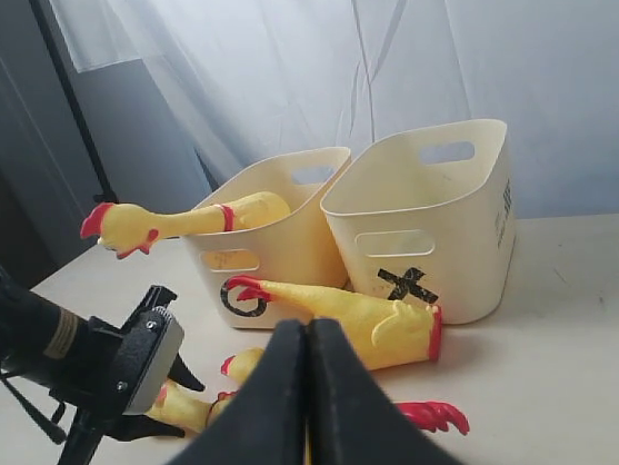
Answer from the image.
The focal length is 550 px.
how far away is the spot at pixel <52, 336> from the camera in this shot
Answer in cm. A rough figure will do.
roughly 40 centimeters
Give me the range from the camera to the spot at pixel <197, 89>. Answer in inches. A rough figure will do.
roughly 43 inches
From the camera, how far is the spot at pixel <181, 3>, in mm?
roughly 986 millimeters
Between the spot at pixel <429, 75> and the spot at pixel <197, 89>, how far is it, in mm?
roughly 503 millimeters
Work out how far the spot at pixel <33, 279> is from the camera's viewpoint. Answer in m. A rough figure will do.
roughly 1.94 meters
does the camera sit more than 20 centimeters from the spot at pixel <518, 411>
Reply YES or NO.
YES
